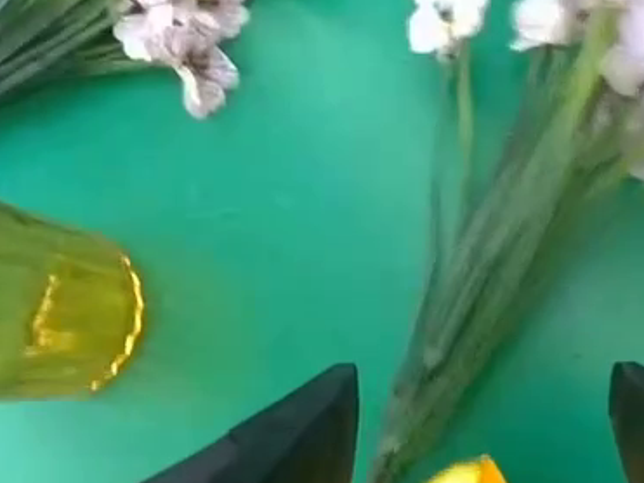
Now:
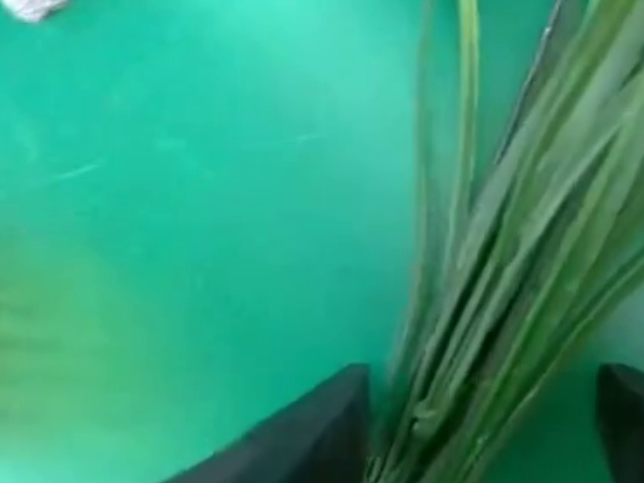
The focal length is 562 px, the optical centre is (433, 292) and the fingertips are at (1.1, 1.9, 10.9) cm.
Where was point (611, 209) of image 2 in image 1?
[537, 235]
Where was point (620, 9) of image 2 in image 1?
[537, 134]
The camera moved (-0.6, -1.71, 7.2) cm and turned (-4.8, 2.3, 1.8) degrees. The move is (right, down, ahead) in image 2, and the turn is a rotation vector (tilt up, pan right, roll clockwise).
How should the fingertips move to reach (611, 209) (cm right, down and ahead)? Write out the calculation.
Same point in image 1: (537, 235)
Lens distortion: small
Without the rotation = (537, 235) rotated by (4.8, -2.3, -1.8) degrees = (512, 185)
Parallax in x = 512 - 611 = -99 px
Pixels from centre = 512 - 433 = 79 px
Depth = (focal length * move right - pixels from centre * move ahead) / parallax = (562 * (-0.6) - 79 * 7.2) / (-99) = (-337.2 - 568.8) / (-99) = -906 / (-99) = 9.2 cm
Right of the camera = (x - centre x) * depth / focal length = (611 - 433) * 9.2 / 562 = 2.9 cm
Down from the camera = (y - centre y) * depth / focal length = (209 - 292) * 9.2 / 562 = -1.4 cm
From the fingertips = (right, down, depth) - fingertips = (2.9, -1.4, 9.2) - (1.1, 1.9, 10.9) = (1.8, -3.3, -1.7) cm
Between the fingers? no
